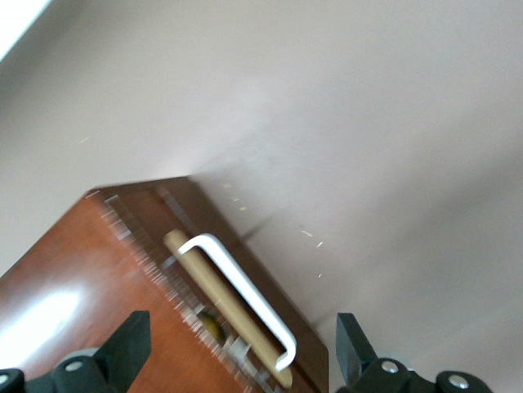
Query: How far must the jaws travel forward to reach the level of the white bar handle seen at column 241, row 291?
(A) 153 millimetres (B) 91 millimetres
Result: A
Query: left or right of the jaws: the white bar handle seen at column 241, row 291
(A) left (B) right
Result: A
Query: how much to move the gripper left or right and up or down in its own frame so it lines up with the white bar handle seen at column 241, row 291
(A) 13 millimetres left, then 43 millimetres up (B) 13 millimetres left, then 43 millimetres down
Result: B
